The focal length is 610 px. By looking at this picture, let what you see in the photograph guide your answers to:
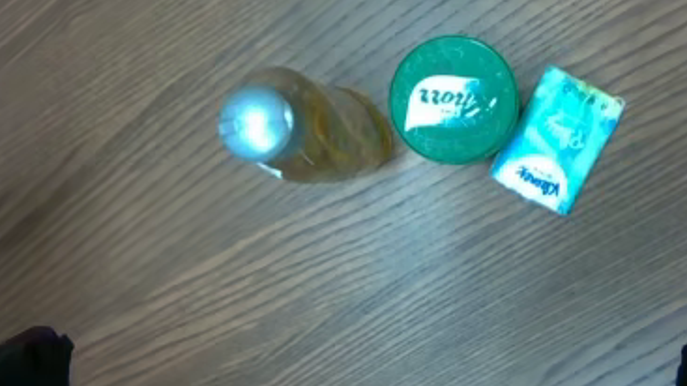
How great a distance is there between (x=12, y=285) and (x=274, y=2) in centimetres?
28.6

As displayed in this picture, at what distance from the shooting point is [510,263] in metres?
0.379

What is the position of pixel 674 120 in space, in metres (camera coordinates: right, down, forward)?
(0.199, -0.043, 0.347)

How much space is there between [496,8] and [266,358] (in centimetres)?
27.7

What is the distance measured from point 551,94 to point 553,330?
0.480 ft

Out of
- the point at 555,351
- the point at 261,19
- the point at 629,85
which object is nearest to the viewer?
the point at 629,85

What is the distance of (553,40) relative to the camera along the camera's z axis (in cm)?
36.1

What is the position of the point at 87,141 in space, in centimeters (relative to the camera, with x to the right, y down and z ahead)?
(-18.4, -3.8, 44.9)

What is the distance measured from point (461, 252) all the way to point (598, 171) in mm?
98

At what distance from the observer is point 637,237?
35.8 centimetres

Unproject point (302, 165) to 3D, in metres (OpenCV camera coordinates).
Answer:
(-0.018, -0.012, 0.272)

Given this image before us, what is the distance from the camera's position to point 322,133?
26.8 centimetres

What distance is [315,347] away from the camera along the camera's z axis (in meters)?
0.416

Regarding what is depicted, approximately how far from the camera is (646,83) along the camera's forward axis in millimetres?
349

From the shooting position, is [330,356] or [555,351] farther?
[330,356]

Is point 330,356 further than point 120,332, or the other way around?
point 120,332

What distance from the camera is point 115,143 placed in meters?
0.444

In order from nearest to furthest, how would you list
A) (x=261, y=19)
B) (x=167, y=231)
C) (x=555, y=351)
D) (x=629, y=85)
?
(x=629, y=85)
(x=555, y=351)
(x=261, y=19)
(x=167, y=231)

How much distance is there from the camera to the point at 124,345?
452 mm

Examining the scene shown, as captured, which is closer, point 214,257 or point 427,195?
point 427,195

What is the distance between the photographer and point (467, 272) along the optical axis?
0.386 metres

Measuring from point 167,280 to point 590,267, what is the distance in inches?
11.16

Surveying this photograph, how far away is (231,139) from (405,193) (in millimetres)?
173
